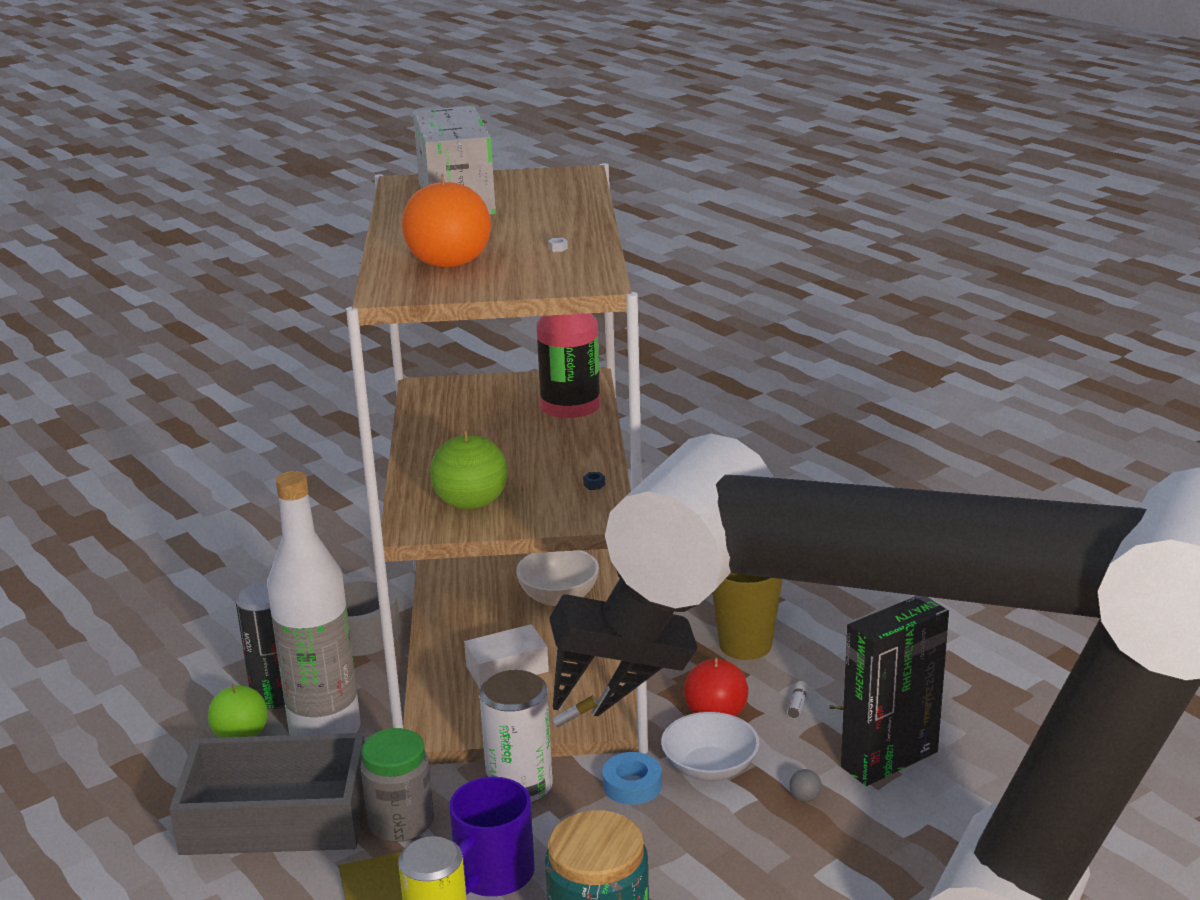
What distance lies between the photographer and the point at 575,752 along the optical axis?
165.2 centimetres

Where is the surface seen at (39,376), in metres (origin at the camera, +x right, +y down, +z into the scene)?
(-0.897, -0.118, 2.562)

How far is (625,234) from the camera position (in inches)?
121.01

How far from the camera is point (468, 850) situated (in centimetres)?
143.3

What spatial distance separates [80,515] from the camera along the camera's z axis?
7.041 ft

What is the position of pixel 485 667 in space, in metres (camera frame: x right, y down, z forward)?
(-0.123, 0.234, 1.725)

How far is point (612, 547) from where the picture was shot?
1323 mm

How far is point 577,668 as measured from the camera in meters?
1.432

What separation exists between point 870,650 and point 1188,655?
1.548 feet

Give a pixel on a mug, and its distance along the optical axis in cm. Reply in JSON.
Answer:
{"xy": [496, 848], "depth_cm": 144.8}

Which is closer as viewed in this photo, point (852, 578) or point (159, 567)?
point (852, 578)

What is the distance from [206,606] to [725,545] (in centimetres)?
87.8

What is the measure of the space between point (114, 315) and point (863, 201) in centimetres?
145.8

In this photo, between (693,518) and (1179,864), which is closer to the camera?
(693,518)

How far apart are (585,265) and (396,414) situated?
387mm

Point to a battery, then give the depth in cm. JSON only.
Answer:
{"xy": [797, 699], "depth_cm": 170.4}

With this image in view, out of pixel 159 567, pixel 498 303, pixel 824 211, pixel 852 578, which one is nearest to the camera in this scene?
pixel 852 578

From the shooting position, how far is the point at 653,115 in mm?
3819

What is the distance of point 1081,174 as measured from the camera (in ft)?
10.866
